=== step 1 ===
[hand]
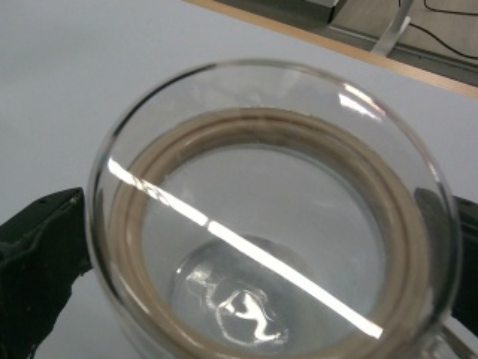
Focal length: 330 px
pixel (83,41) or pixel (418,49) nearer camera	pixel (83,41)
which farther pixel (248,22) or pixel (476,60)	pixel (476,60)
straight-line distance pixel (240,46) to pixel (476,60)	1.59 metres
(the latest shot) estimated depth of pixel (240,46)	0.29 metres
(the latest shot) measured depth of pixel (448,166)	0.21 metres
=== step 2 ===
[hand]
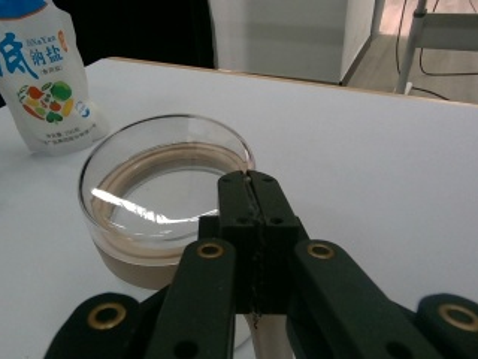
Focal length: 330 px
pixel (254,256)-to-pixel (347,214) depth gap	0.17 metres
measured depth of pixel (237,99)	0.42 metres
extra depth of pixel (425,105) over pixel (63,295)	0.15 metres
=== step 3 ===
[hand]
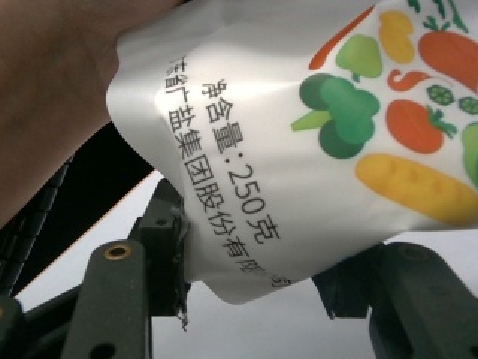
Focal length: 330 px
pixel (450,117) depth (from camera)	0.06 metres
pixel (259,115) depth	0.07 metres
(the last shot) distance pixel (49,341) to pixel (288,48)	0.08 metres
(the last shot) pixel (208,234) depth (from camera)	0.08 metres
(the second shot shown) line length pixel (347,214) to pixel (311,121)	0.14 metres
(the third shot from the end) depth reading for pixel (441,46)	1.49 metres
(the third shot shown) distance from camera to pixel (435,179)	0.06 metres
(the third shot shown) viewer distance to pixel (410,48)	0.07 metres
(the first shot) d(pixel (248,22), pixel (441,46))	1.54 metres
